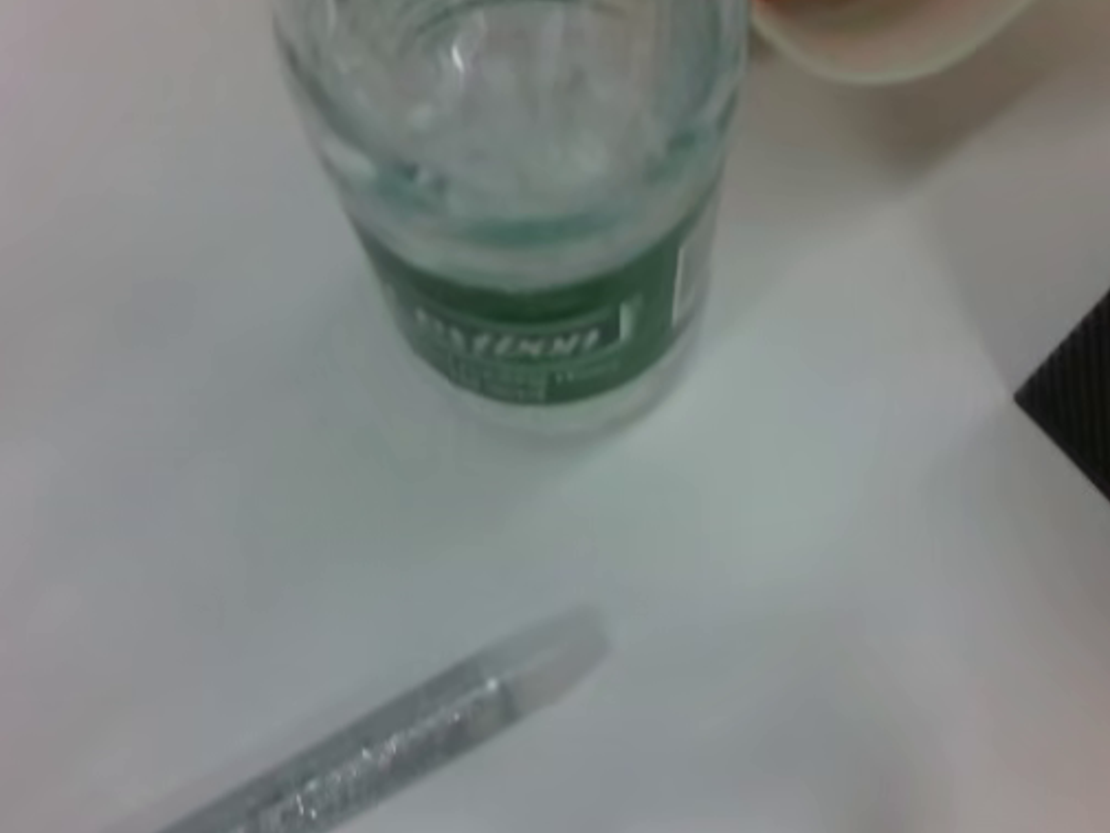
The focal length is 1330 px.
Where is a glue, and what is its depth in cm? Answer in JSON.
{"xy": [293, 814], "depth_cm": 23.2}
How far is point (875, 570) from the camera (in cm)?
25.1
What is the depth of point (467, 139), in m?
0.155
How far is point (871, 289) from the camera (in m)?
0.266
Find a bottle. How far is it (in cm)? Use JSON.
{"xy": [513, 152], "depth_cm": 15.6}
